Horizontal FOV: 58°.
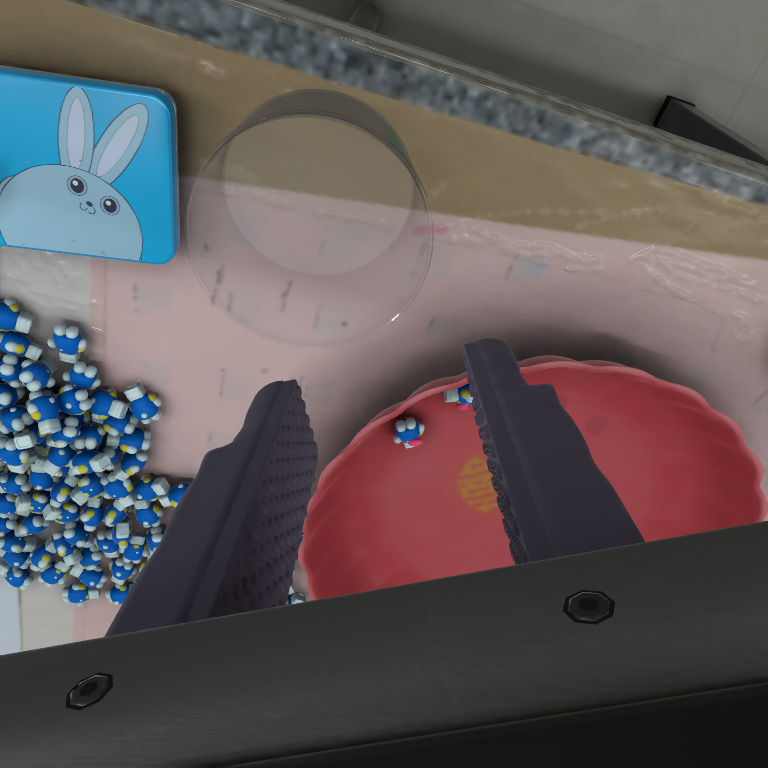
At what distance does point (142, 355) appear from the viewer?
0.34 metres

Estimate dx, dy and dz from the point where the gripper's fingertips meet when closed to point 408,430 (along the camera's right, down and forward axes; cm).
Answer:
(1.1, 1.9, 16.2)

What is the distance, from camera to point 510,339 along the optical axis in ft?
1.11

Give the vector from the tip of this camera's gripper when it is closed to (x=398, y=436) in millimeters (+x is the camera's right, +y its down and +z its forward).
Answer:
(6, 22, 165)

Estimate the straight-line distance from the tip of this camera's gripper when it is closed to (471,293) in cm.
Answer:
15.1

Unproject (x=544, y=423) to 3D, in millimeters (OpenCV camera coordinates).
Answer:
(29, 7, 126)

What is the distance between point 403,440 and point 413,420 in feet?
0.04

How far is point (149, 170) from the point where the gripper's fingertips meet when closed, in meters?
0.15

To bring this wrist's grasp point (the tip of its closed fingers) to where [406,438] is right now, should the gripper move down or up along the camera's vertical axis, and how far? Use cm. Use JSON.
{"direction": "down", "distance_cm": 2.3}

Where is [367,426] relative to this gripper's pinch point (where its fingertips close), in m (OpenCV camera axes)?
(-0.009, 0.015, 0.131)

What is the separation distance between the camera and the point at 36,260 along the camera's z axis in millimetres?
310

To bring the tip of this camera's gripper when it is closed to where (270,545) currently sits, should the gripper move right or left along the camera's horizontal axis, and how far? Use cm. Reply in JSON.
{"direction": "left", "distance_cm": 2.2}

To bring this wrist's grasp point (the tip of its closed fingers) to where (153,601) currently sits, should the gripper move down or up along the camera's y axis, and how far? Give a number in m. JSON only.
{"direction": "down", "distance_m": 0.027}

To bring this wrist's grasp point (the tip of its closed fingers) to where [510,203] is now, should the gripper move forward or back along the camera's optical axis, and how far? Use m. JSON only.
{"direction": "forward", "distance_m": 0.113}

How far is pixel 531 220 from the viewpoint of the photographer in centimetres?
30.3

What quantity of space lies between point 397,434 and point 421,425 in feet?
0.04

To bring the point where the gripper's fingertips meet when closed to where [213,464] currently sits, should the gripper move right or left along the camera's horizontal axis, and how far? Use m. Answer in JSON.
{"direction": "left", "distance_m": 0.036}

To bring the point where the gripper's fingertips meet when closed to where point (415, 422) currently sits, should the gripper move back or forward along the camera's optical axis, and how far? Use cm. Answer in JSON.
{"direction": "forward", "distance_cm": 16.2}

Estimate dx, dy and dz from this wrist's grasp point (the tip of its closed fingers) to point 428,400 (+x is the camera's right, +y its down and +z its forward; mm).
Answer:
(21, 3, 163)

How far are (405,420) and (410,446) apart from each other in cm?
1.9
